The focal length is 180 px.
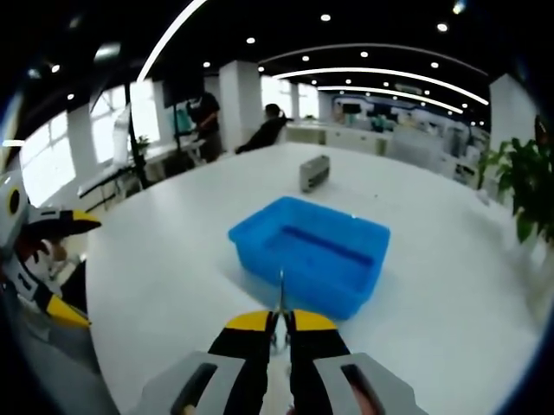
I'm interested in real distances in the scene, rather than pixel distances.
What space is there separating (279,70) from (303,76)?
3.455ft

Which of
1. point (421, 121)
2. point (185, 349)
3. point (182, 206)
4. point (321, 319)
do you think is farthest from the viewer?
point (421, 121)

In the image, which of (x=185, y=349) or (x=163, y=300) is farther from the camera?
(x=163, y=300)

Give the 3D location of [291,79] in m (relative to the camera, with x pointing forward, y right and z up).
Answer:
(4.340, 0.358, 4.275)

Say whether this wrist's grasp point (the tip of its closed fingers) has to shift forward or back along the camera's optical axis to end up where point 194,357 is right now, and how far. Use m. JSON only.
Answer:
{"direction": "back", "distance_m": 0.077}

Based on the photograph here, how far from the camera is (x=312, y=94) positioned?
4783mm

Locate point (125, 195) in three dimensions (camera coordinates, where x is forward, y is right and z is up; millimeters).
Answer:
(1463, -1680, 266)

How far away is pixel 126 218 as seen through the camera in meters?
0.38

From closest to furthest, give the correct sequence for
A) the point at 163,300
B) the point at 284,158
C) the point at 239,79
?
the point at 163,300
the point at 284,158
the point at 239,79

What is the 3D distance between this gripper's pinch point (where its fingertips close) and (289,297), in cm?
7.4

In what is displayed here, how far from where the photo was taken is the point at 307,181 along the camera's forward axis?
0.41m

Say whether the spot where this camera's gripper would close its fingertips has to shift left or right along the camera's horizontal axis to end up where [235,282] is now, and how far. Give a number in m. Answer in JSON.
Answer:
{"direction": "left", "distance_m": 0.060}

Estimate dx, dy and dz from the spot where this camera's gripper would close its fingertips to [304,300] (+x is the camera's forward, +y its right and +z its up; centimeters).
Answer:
(6.0, 2.3, -2.6)

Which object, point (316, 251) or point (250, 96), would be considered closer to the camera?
point (316, 251)

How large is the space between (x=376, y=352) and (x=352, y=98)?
5881 millimetres

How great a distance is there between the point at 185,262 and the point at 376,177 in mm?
567

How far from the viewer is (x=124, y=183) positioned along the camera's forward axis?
4.765ft

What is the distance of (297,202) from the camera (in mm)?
276

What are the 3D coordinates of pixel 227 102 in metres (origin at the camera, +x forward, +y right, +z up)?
(3.184, -1.101, 2.490)

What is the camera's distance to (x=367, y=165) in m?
0.64

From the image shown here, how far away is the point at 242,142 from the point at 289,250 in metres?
3.75

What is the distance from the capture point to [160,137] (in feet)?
10.23

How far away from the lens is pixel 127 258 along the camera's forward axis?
0.812 ft

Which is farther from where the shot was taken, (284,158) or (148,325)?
(284,158)

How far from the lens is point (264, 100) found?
409.6cm

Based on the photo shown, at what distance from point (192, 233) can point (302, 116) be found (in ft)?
18.89

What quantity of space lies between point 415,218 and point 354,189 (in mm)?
175
